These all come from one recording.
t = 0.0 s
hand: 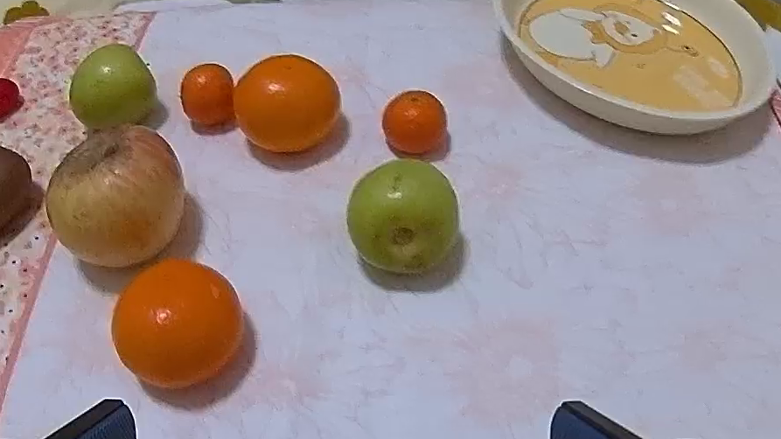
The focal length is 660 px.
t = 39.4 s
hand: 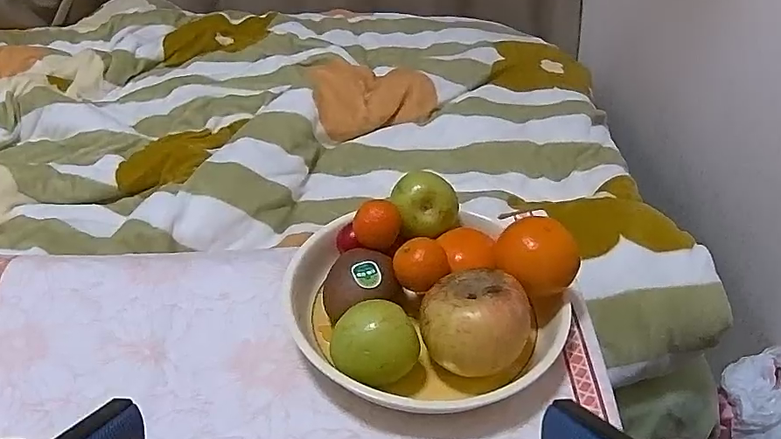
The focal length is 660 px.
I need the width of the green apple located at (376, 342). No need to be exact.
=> 2 in
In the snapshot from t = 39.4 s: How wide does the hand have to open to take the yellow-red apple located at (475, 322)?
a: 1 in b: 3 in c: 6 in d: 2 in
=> b
